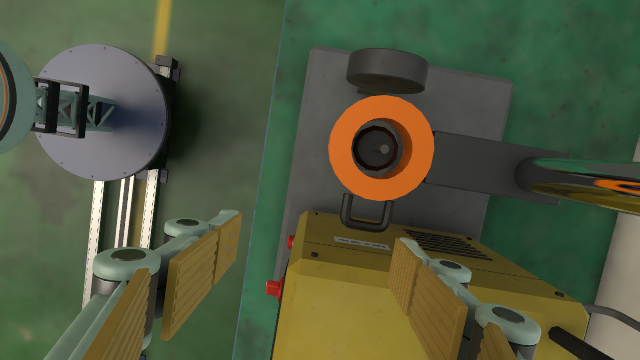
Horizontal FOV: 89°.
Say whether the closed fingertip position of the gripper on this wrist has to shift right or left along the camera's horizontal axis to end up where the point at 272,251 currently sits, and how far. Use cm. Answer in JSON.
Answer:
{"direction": "left", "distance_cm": 9.0}

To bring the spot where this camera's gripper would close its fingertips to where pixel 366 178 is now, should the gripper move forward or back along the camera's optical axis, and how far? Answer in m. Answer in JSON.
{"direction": "forward", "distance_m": 0.170}

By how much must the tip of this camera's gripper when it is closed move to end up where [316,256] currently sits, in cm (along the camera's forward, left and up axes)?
(14.0, 0.1, -3.1)

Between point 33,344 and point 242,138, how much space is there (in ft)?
4.582

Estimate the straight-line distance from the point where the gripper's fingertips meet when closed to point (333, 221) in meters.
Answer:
0.318

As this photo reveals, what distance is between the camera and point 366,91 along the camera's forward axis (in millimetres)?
528

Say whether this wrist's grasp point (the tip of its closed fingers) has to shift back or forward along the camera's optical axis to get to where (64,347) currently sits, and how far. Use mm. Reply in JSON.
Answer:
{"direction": "back", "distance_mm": 114}

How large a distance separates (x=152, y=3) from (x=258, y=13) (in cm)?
45.1

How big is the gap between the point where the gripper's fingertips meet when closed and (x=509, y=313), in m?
0.103

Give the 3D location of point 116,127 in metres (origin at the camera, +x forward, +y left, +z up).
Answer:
(1.193, 0.739, 0.191)

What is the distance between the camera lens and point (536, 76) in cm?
60.9

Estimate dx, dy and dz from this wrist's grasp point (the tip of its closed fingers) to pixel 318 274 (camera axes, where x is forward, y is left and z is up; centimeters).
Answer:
(12.1, -0.1, -4.4)

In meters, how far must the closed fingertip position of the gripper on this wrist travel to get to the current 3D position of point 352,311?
0.151

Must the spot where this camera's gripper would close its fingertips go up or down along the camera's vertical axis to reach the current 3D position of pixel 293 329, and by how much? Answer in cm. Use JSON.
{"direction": "down", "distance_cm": 9.8}

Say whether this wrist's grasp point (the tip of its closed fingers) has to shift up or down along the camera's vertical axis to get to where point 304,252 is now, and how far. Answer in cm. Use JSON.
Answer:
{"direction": "down", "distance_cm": 2.9}

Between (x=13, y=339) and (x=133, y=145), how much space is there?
1.214 meters

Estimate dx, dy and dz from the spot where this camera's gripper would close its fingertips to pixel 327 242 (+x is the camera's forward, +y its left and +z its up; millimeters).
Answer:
(199, -12, -28)

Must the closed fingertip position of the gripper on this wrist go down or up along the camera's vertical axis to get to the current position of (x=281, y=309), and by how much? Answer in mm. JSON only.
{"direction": "down", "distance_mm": 83}

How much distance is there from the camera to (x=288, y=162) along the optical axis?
2.041 ft

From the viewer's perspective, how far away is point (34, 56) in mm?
1415
